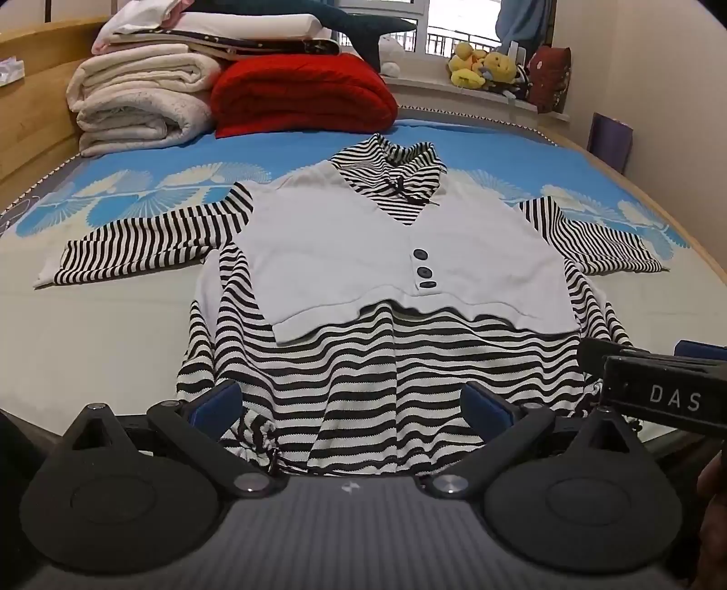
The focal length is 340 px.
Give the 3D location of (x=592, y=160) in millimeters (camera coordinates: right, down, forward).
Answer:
(892, -537, 962)

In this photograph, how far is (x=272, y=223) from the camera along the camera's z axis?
1.579 feet

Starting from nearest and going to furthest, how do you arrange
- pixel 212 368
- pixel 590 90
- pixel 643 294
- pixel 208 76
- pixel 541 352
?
pixel 212 368 < pixel 541 352 < pixel 643 294 < pixel 208 76 < pixel 590 90

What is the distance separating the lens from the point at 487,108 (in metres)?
1.275

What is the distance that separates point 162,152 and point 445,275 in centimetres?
90.3

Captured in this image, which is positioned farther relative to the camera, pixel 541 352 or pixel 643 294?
pixel 643 294

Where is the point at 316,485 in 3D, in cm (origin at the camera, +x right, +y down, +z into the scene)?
(-0.8, 3.6, 5.9)

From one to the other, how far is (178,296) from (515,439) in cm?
39.7

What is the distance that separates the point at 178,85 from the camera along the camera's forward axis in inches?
30.60

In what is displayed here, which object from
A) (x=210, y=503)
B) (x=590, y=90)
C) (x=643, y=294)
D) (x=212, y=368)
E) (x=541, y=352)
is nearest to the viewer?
(x=210, y=503)

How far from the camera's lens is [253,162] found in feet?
2.392

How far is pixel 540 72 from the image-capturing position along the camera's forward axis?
1.179m

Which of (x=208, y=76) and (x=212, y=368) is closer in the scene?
(x=212, y=368)

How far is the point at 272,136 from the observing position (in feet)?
2.938

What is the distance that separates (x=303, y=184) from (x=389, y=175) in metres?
0.169

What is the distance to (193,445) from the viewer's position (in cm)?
6.9

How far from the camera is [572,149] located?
1068 millimetres

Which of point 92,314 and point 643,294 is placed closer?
point 92,314

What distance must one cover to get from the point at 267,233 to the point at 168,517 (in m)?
0.445

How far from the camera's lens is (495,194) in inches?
25.90

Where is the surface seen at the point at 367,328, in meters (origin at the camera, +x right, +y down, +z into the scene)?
(0.010, 0.024, 0.314)

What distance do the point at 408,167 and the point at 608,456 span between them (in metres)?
0.682

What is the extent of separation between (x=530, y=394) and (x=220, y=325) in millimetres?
287
